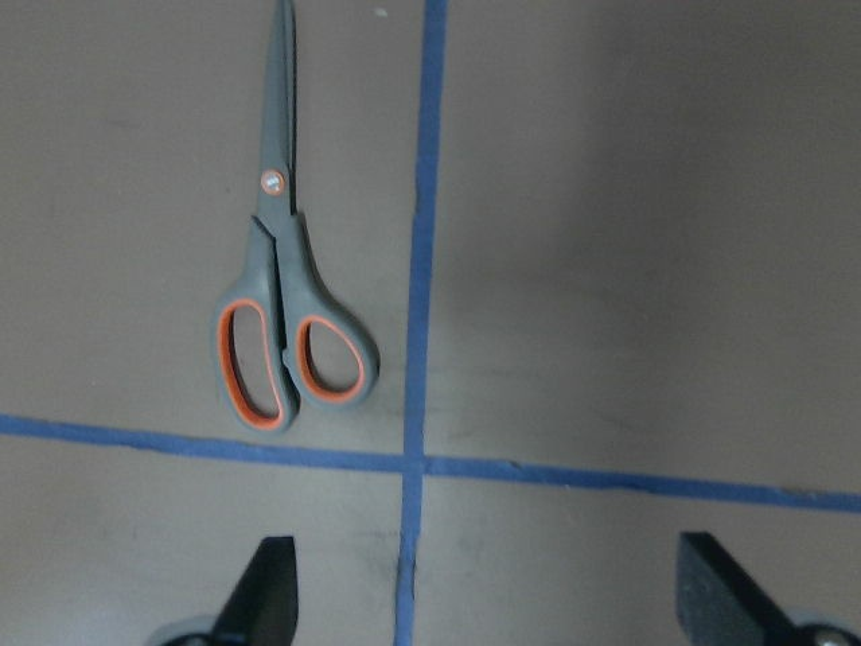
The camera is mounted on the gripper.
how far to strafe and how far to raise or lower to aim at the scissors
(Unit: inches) Pointing the fingers straight at the scissors calls for a shift of 3.4 in left and 2.5 in up.
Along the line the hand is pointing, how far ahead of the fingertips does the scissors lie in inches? Looking down the gripper's axis, the fingertips are behind the scissors by 5.8 in.
